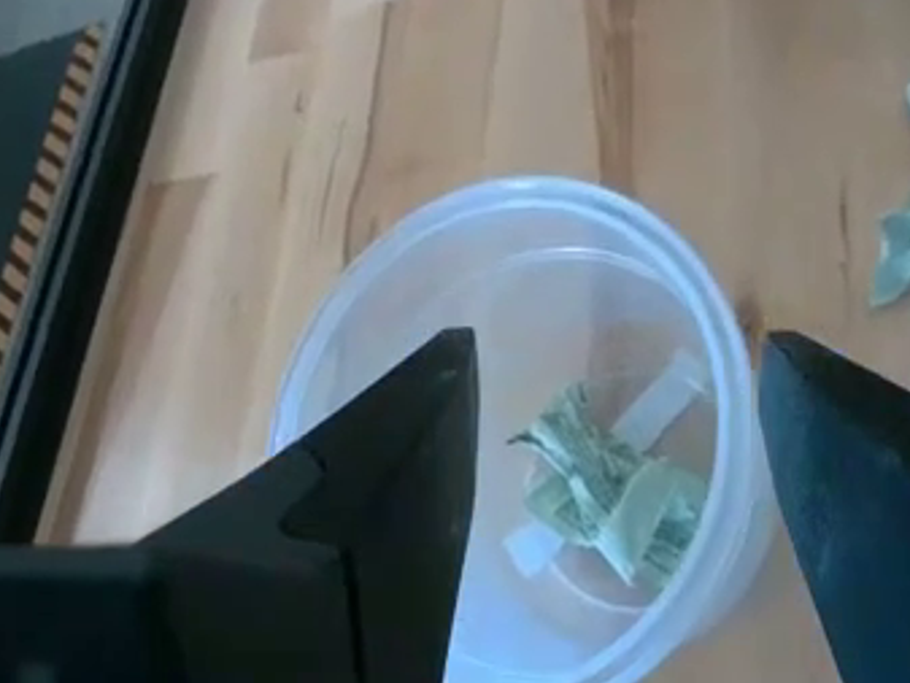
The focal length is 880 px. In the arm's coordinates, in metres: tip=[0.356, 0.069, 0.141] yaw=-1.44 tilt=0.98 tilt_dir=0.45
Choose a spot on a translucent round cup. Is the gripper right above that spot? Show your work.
Translucent round cup: pixel (530, 260)
Where the gripper would land: (730, 469)
Error right in the picture ~ -0.042 m
Error up in the picture ~ 0.055 m
Picture right, in the arm's axes = (cos(yaw), sin(yaw)) = (cos(-1.44), sin(-1.44)) = (0.130, -0.991)
Picture up, in the arm's axes = (-sin(yaw), cos(yaw)) = (0.991, 0.130)
Move = error right * picture right + error up * picture up = -0.042 * (0.130, -0.991) + 0.055 * (0.991, 0.130) = (0.049, 0.049) m
New position = tip + move = (0.356, 0.069) + (0.049, 0.049) = (0.405, 0.118) m
Length of the move = sqrt(0.049**2 + 0.049**2) = 0.069 m
Lined up (within 0.02 m)? 0.069 >= 0.02, so no
